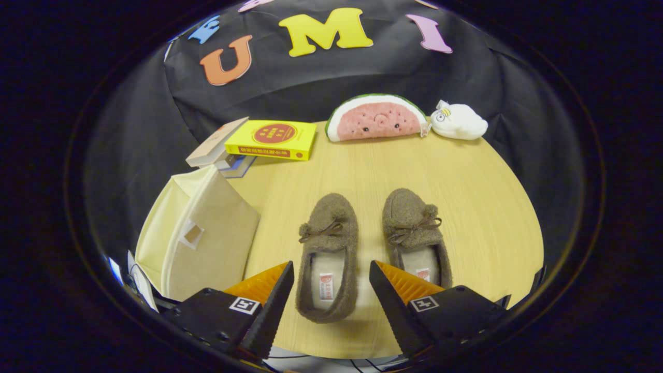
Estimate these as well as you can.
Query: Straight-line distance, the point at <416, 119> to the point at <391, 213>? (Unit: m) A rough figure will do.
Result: 0.36 meters.
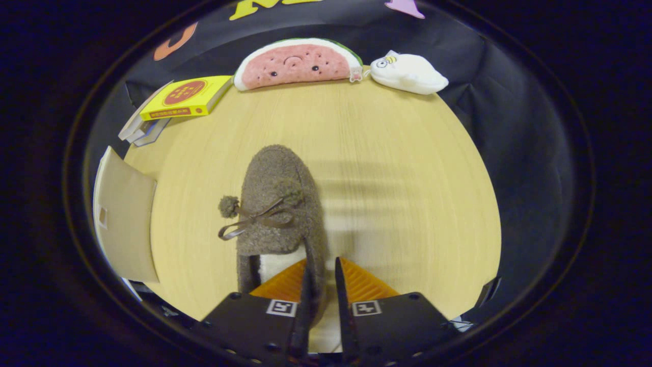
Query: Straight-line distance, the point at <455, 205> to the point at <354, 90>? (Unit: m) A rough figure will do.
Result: 0.34 meters.
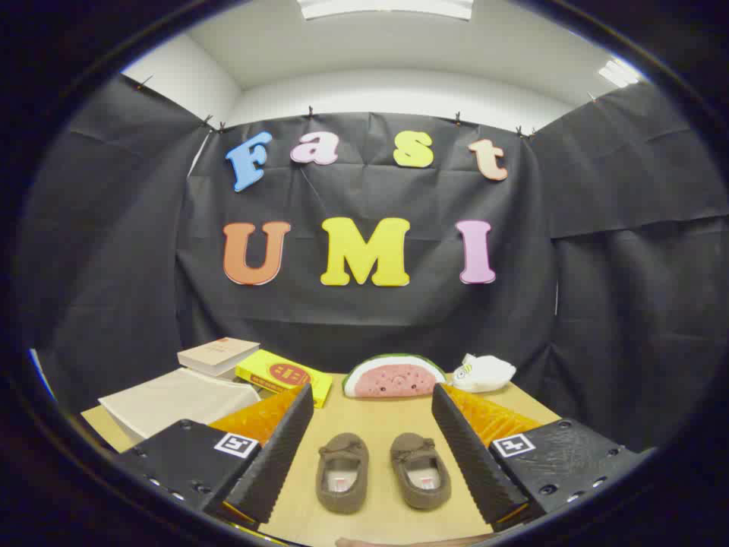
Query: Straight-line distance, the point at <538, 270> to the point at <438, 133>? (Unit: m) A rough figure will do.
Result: 0.98 meters.
